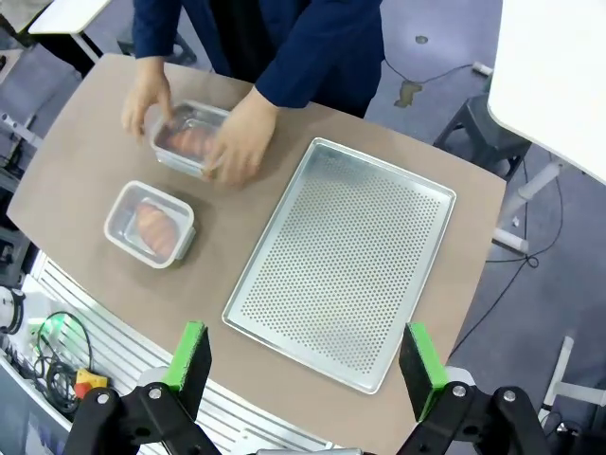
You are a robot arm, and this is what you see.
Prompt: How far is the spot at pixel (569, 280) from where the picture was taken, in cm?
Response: about 132.6 cm

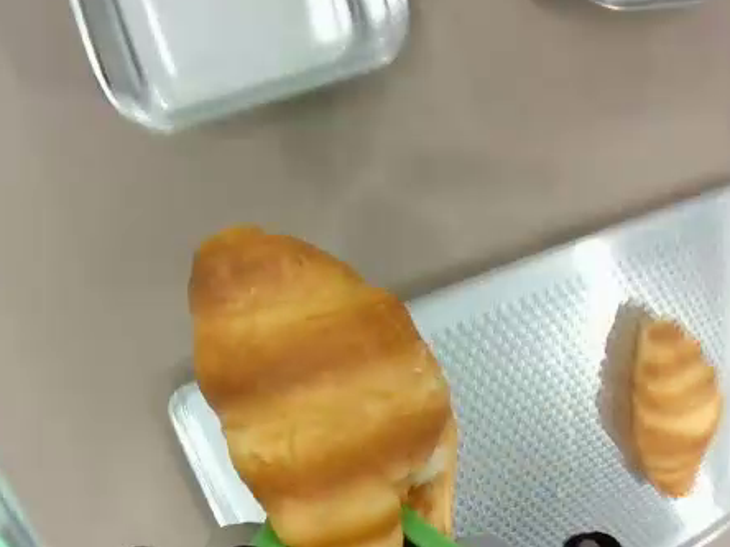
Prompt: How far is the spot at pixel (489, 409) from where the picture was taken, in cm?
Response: about 34.6 cm

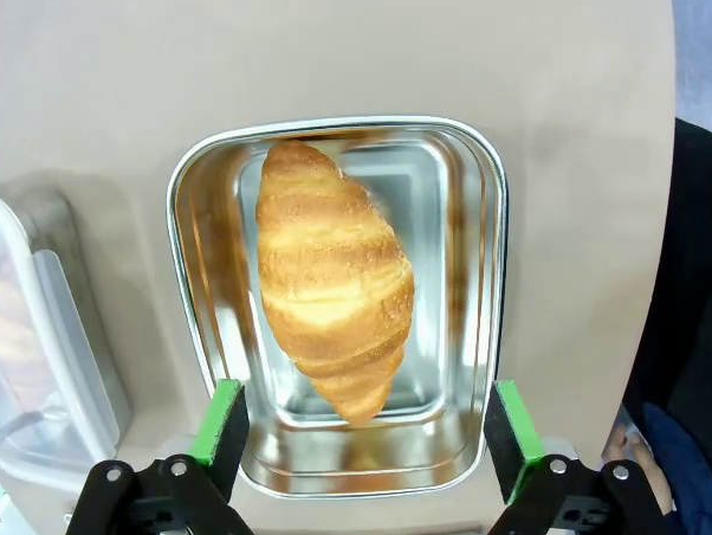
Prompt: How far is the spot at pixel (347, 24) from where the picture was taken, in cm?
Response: about 17.5 cm

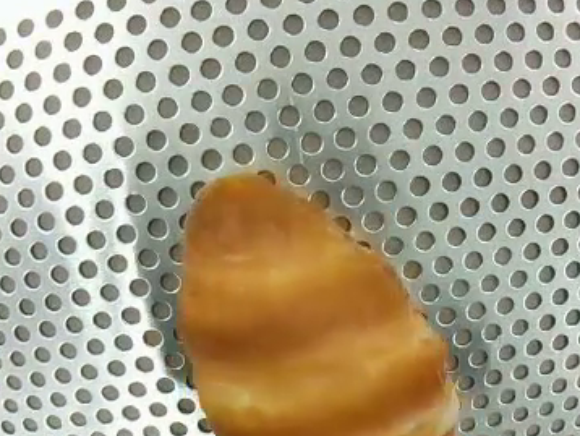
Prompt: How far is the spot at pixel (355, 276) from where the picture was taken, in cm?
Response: about 11.4 cm

